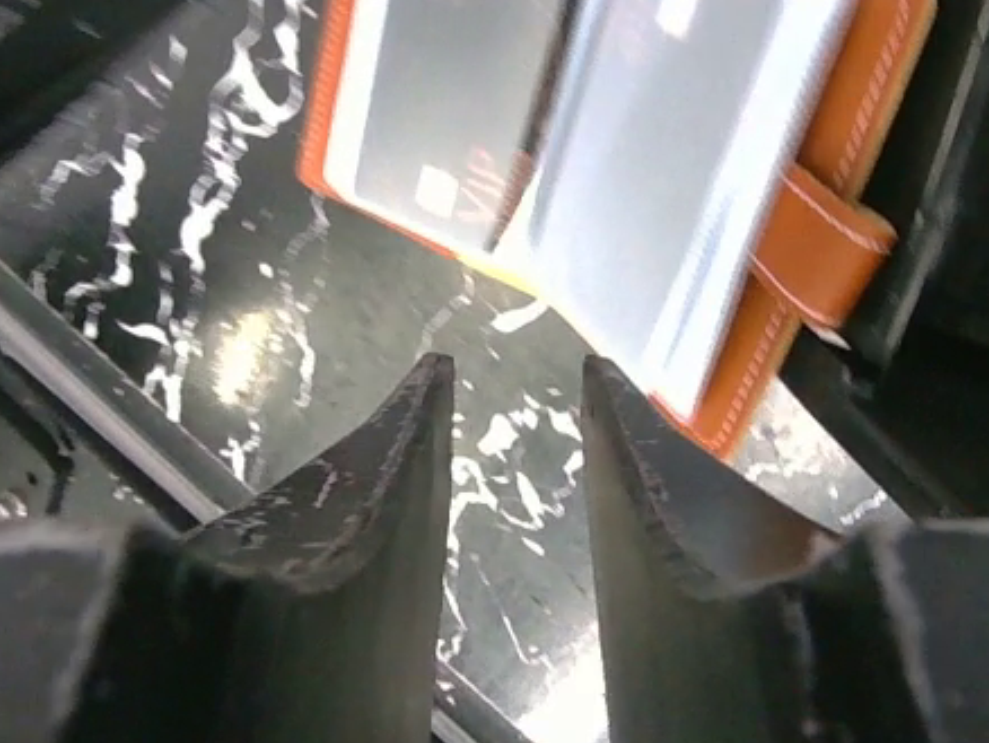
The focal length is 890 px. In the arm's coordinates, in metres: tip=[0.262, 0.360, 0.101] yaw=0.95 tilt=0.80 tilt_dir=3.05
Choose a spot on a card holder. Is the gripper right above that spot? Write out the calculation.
Card holder: at (820, 247)
Where the gripper would land: (635, 311)
Error right in the picture ≈ 0.041 m
Error up in the picture ≈ 0.020 m
Picture right, in the arm's axes = (cos(yaw), sin(yaw)) = (cos(0.95), sin(0.95)) = (0.582, 0.813)
Picture up, in the arm's axes = (-sin(yaw), cos(yaw)) = (-0.813, 0.582)
Move = error right × picture right + error up × picture up = 0.041 × (0.582, 0.813) + 0.020 × (-0.813, 0.582) = (0.008, 0.045) m
New position = tip + move = (0.262, 0.360) + (0.008, 0.045) = (0.270, 0.405) m
Distance to move = √(0.008² + 0.045²) = 0.046 m
Lined up (within 0.02 m)? 0.046 ≥ 0.02, so no
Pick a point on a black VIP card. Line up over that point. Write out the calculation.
Black VIP card: at (473, 32)
Where the gripper would land: (635, 311)
Error right in the picture ≈ -0.051 m
Error up in the picture ≈ 0.062 m
Picture right, in the arm's axes = (cos(yaw), sin(yaw)) = (cos(0.95), sin(0.95)) = (0.582, 0.813)
Picture up, in the arm's axes = (-sin(yaw), cos(yaw)) = (-0.813, 0.582)
Move = error right × picture right + error up × picture up = -0.051 × (0.582, 0.813) + 0.062 × (-0.813, 0.582) = (-0.080, -0.005) m
New position = tip + move = (0.262, 0.360) + (-0.080, -0.005) = (0.182, 0.355) m
Distance to move = √((-0.080)² + (-0.005)²) = 0.080 m
Lined up to begin with (within 0.02 m)? 0.080 ≥ 0.02, so no
